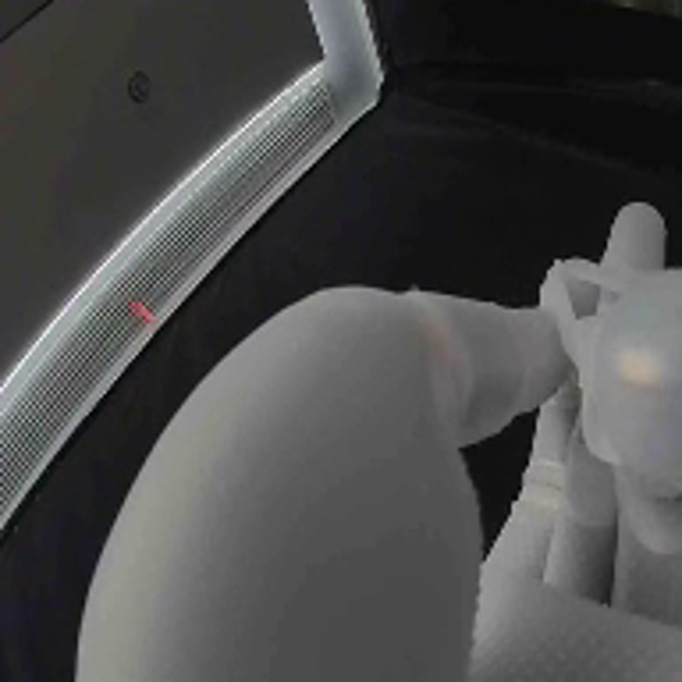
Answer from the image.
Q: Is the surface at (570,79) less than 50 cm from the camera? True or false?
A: False
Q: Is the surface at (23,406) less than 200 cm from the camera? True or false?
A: True
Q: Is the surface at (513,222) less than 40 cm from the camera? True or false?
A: False
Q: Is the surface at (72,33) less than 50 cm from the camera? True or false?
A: False
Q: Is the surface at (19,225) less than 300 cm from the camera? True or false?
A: True
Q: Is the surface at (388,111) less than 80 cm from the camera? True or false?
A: False
